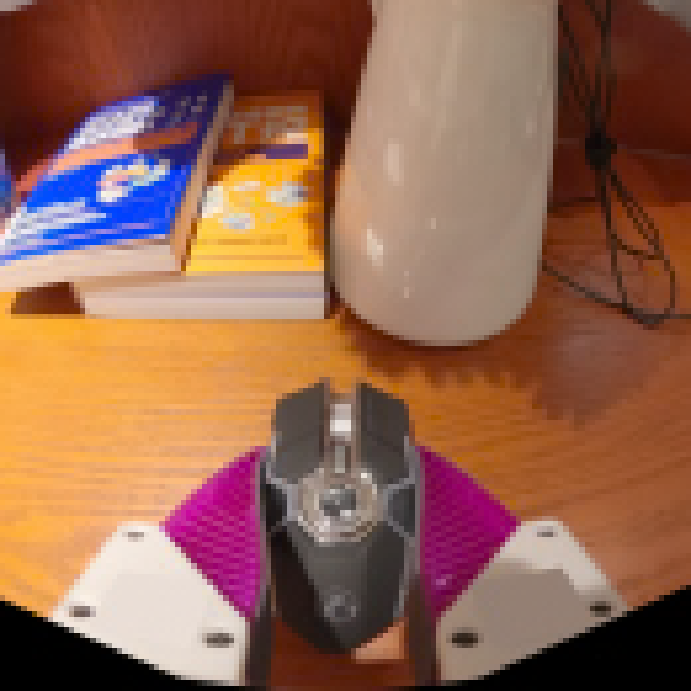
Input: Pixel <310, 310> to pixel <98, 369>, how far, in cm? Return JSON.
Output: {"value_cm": 12.9}
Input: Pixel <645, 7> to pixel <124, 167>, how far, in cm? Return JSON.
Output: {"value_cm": 46.6}
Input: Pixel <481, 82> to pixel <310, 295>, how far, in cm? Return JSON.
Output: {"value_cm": 14.1}
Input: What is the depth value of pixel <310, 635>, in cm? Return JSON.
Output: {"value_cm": 10.9}
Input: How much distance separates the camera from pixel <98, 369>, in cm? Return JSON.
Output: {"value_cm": 24.2}
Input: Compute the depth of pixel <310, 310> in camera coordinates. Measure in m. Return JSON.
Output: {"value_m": 0.261}
